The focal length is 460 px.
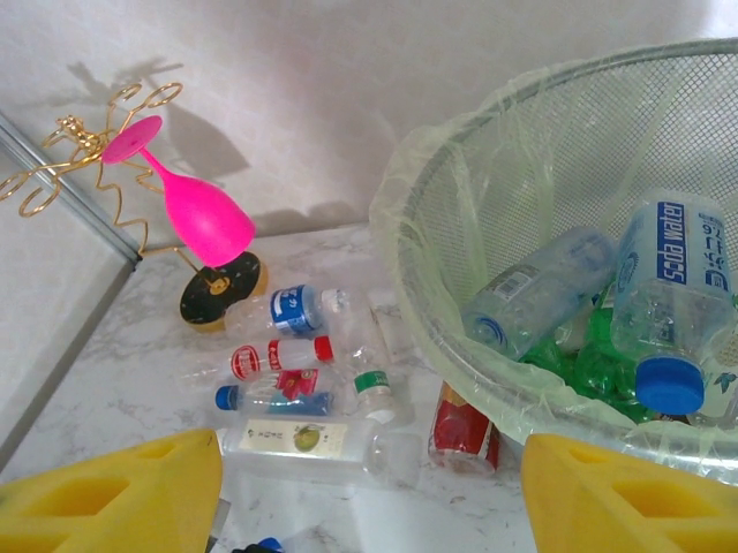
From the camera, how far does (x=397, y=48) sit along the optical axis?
52.0cm

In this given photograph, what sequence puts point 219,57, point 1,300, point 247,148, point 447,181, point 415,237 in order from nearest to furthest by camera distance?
point 415,237, point 447,181, point 219,57, point 247,148, point 1,300

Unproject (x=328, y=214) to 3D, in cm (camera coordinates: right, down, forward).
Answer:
(-6.9, -11.1, 77.0)

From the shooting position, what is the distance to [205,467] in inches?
3.39

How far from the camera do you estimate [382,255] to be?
0.863 ft

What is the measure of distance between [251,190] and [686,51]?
0.622 m

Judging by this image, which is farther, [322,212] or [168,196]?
[322,212]

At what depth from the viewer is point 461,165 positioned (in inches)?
11.90

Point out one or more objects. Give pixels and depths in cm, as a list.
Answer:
- loose bottles (294, 363): 56.8 cm
- bin (461, 230): 30.9 cm

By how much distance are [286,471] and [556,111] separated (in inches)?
17.50

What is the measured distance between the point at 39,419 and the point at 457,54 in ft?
2.688

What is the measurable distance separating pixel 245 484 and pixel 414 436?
0.676 ft

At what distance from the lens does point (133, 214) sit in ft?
2.910

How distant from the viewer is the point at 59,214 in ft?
2.798

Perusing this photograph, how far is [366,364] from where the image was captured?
1.688ft

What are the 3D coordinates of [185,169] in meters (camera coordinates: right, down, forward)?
(-0.305, -0.184, 0.752)

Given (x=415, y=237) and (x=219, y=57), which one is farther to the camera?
(x=219, y=57)

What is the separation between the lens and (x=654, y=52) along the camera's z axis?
0.930 feet
